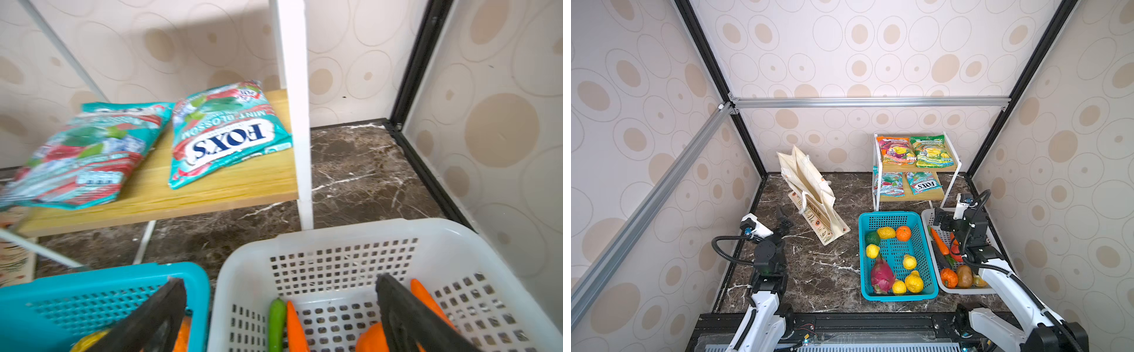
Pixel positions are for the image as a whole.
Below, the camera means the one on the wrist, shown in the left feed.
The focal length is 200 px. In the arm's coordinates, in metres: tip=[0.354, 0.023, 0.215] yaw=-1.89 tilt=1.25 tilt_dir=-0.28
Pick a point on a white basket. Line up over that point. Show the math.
White basket: at (351, 236)
Going straight down, the gripper lands at: (298, 340)
Offset right in the image ≈ 0.065 m
Offset up in the image ≈ 0.071 m
Image right, in the arm's axes = (cos(yaw), sin(yaw)) = (cos(-1.89), sin(-1.89)) = (-0.314, -0.949)
Image up, in the arm's axes = (-sin(yaw), cos(yaw)) = (0.949, -0.314)
Move = offset right * image right + offset up * image up = 0.065 * (-0.314, -0.949) + 0.071 * (0.949, -0.314) = (0.047, -0.084) m
Target = tip + move = (0.354, 0.023) + (0.047, -0.084) = (0.401, -0.061) m
Distance to move = sqrt(0.047^2 + (-0.084)^2) = 0.096 m
Lined up before the move (within 0.02 m)? 0.096 >= 0.02, so no
